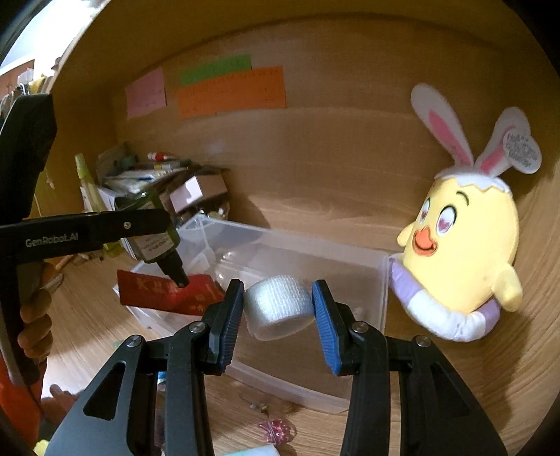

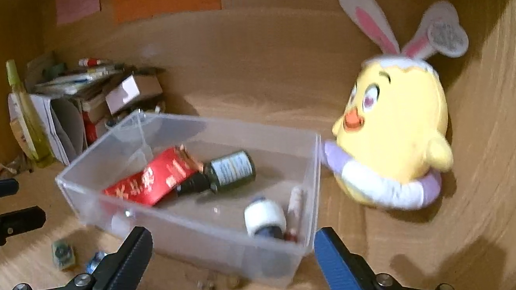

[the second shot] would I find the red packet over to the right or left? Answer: left
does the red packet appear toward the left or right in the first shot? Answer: left
